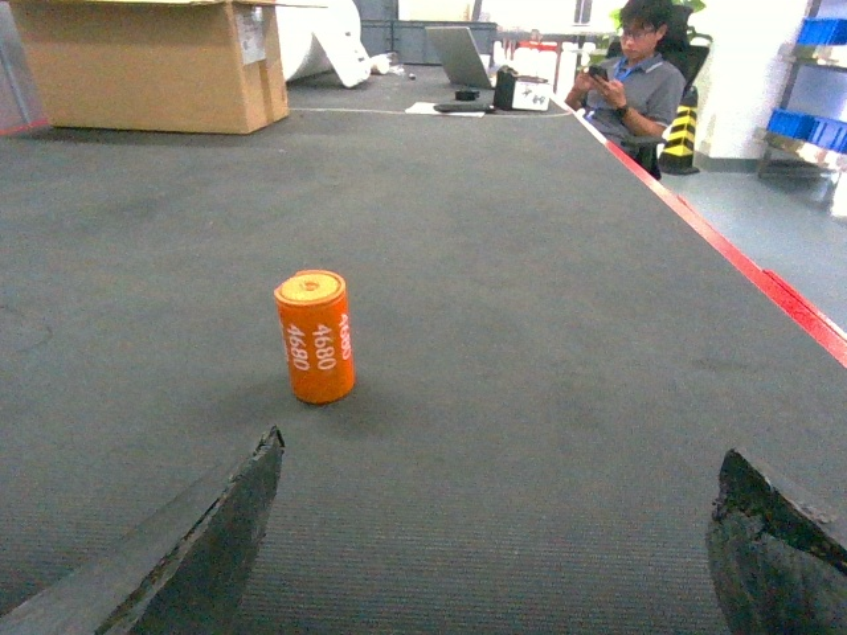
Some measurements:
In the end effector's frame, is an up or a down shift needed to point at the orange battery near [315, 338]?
down

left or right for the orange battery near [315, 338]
left

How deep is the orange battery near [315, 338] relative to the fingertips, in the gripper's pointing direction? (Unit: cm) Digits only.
21.4

